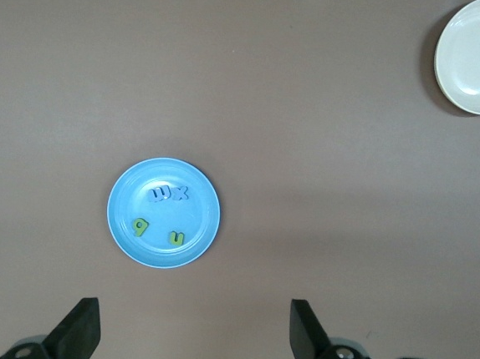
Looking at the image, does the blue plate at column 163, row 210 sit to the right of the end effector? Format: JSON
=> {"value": false}
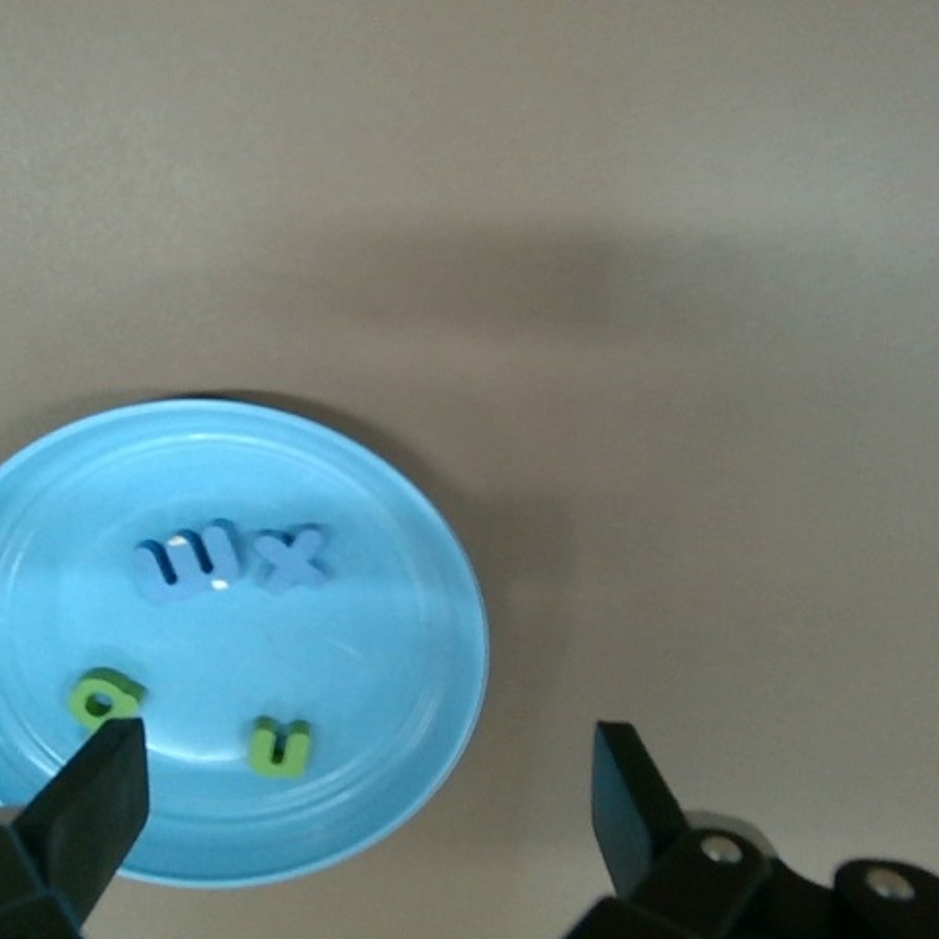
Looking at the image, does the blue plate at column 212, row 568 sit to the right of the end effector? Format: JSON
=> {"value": false}
